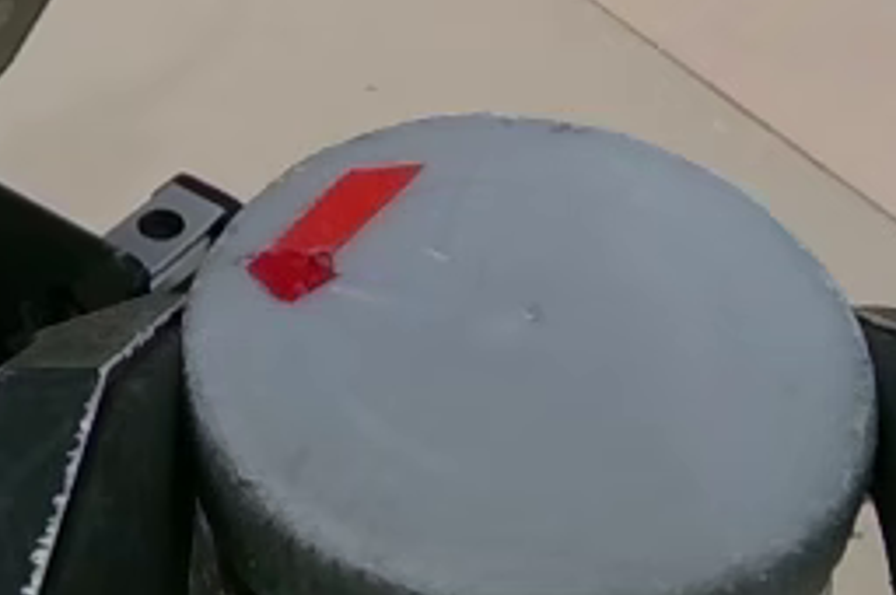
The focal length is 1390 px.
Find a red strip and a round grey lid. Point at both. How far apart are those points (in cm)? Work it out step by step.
Red strip: at (288, 267), depth ≈ 9.9 cm
Round grey lid: at (540, 411), depth ≈ 9.0 cm
Difference across the image ≈ 1.9 cm
Depth difference = 9.9 - 9.0 = 0.9 cm
Total distance = √(difference across the image² + depth difference²) = √(1.9² + 0.9²) = 2.1 cm
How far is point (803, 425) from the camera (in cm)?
9.0
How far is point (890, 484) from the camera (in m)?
0.095
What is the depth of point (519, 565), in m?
0.081
